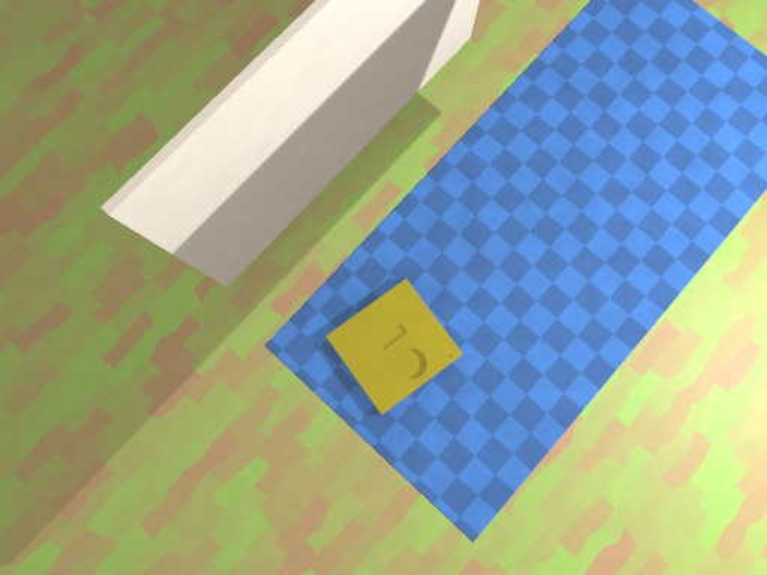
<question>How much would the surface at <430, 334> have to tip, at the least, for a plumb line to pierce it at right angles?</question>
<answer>0 deg</answer>
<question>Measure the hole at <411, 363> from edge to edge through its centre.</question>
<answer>5.5 cm</answer>
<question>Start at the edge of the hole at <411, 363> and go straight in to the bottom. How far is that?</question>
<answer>0.6 cm</answer>
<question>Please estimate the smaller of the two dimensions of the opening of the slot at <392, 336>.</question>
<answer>2.0 cm</answer>
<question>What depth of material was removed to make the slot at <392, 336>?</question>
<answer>0.3 cm</answer>
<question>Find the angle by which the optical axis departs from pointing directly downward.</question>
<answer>10 deg</answer>
